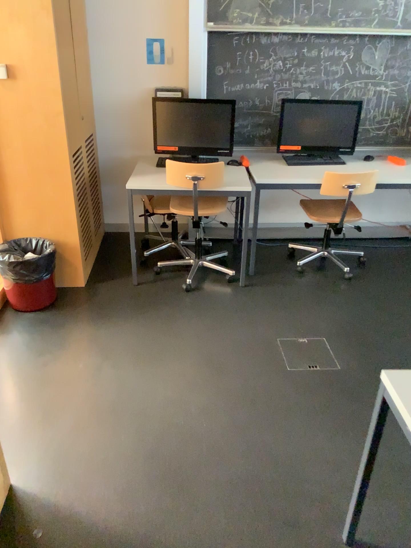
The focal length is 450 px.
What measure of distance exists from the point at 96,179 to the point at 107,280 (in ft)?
2.69

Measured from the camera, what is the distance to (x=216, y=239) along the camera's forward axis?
155 inches

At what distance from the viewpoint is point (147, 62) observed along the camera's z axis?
3518 millimetres

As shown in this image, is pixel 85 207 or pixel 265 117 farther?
pixel 265 117

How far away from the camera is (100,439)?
6.40ft

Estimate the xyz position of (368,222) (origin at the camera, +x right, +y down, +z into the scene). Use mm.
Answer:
(1491, -414, 4141)

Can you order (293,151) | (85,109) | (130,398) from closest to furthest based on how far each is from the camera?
(130,398), (85,109), (293,151)

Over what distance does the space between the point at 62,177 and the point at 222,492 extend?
2.02m

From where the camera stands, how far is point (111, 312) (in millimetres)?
2875

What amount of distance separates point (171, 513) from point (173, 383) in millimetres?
715

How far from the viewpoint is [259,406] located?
84.6 inches

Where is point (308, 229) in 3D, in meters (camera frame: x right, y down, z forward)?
(0.93, -0.35, 4.09)

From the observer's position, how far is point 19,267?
2.74 metres

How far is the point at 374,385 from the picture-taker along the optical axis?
2287 millimetres

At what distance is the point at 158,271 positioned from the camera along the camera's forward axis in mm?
3393

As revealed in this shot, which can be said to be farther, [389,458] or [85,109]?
[85,109]

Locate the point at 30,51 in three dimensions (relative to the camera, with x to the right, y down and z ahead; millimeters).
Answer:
(-968, -1201, 2518)

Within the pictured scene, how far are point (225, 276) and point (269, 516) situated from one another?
185 centimetres

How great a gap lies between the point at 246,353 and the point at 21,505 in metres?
1.31

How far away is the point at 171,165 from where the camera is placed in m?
2.94

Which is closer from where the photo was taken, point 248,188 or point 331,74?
point 248,188

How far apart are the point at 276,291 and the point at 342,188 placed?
33.2 inches

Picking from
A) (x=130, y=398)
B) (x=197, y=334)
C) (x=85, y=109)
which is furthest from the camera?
(x=85, y=109)
